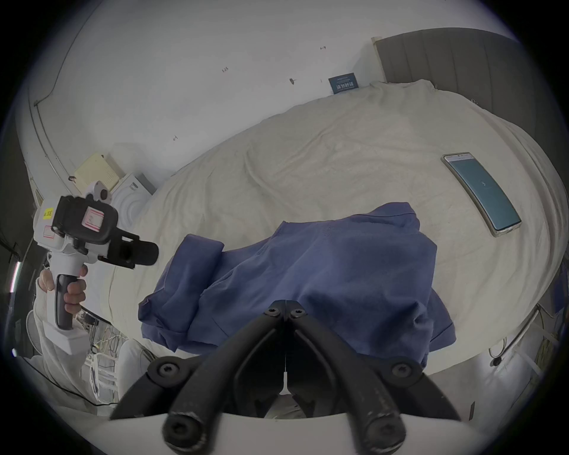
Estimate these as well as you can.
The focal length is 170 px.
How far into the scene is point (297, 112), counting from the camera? Point (297, 112) sits about 0.711 m away.
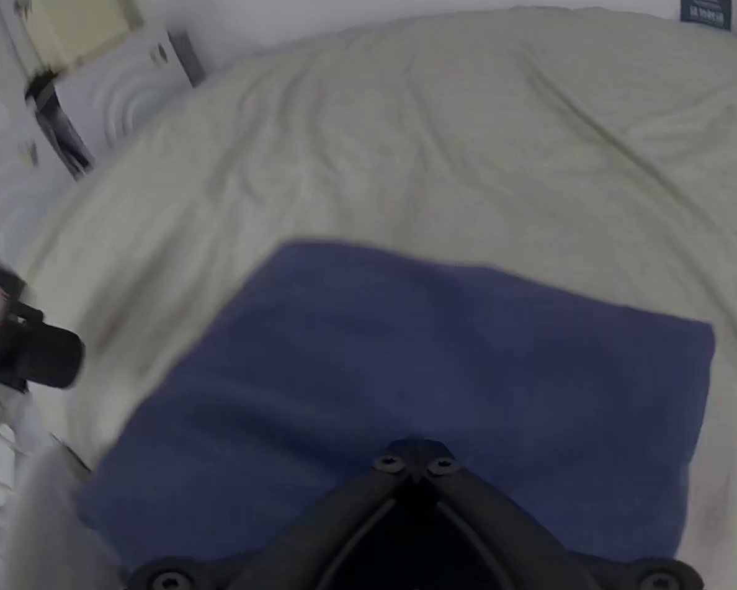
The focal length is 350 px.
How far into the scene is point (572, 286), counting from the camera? Point (572, 286) sits about 0.162 m away.
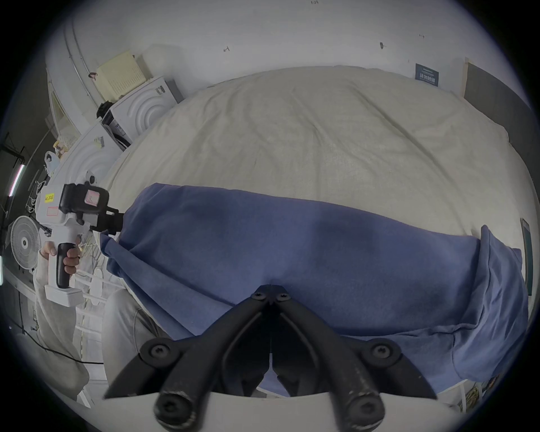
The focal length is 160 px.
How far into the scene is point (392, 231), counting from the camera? Point (392, 231) sits about 0.112 m away.
